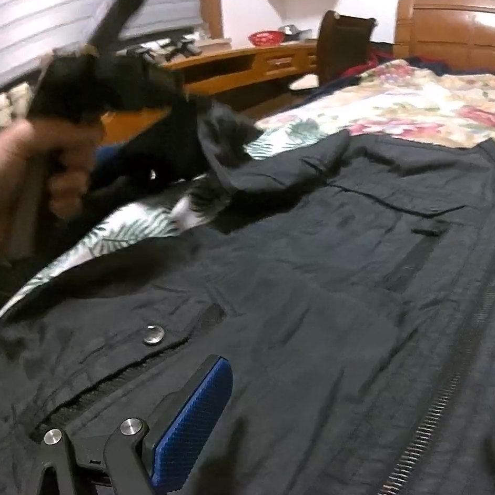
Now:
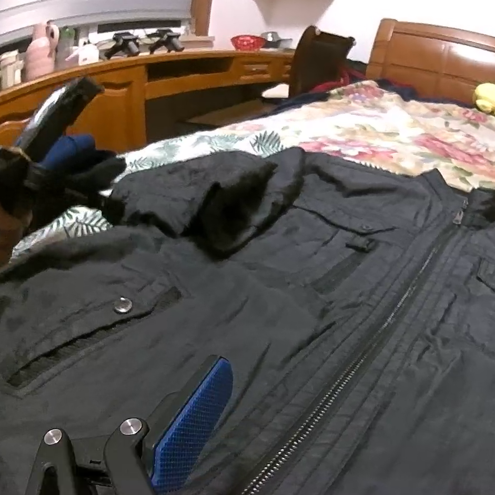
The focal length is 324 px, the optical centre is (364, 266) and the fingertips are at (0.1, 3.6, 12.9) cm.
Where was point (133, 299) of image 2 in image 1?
[165, 324]
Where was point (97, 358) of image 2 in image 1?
[128, 404]
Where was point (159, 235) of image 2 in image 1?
[194, 243]
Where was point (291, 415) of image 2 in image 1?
[383, 461]
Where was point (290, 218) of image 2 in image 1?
[343, 206]
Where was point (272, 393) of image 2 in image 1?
[354, 435]
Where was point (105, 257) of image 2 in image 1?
[132, 277]
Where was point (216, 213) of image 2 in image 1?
[258, 211]
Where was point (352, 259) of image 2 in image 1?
[424, 245]
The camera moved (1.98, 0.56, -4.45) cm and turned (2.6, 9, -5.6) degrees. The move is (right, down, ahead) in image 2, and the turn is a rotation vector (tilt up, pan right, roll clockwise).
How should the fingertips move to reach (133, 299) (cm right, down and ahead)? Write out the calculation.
In image 1: (165, 324)
Lens distortion: too large to triangulate
Depth: about 18.5 cm
Right of the camera: about -16.3 cm
Down from the camera: about 2.3 cm
From the fingertips = (right, down, depth) - fingertips = (-16.3, 2.3, 18.5) - (0.1, 3.6, 12.9) = (-16.4, -1.3, 5.6) cm
If I closed now, would that point be between the fingertips? no
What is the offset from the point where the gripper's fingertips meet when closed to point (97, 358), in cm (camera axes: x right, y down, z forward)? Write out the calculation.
In image 1: (128, 404)
Lens distortion: too large to triangulate
Depth: about 13.6 cm
Right of the camera: about -15.7 cm
Down from the camera: about 5.4 cm
From the fingertips = (right, down, depth) - fingertips = (-15.7, 5.4, 13.6) - (0.1, 3.6, 12.9) = (-15.8, 1.8, 0.7) cm
If I closed now, would that point be between the fingertips? no
